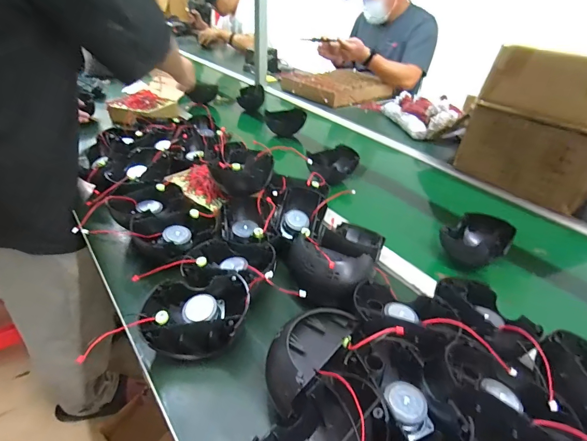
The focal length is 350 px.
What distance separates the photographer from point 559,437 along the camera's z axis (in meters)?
0.324

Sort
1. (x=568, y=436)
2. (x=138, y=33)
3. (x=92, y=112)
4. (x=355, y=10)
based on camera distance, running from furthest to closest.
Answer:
(x=355, y=10), (x=92, y=112), (x=138, y=33), (x=568, y=436)

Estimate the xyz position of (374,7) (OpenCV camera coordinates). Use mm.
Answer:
(351, -920, 1506)

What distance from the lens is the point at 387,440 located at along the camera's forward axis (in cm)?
31.7

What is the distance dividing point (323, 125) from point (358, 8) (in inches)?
22.37

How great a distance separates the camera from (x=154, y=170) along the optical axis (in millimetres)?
725

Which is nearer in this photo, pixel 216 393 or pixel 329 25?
pixel 216 393

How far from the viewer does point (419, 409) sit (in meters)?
0.357

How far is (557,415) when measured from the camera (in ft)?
1.206

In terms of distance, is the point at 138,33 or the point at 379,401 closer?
the point at 379,401

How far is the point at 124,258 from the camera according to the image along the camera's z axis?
0.588m

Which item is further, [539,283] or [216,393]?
[539,283]

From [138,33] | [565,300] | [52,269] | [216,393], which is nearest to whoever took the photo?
[216,393]

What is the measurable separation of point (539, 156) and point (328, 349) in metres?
0.718

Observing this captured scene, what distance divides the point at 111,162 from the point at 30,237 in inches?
8.00

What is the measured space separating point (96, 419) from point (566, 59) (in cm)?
147.3

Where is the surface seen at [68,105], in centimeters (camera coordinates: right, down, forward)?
(-41.5, -21.2, 64.2)

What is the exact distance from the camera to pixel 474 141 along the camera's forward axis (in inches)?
34.71

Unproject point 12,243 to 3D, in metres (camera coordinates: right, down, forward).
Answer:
(-0.515, 0.042, 0.638)

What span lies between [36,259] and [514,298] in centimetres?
102.8

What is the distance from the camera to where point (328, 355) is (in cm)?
38.2

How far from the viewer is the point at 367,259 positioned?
1.657ft

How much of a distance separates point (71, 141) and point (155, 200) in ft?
0.649
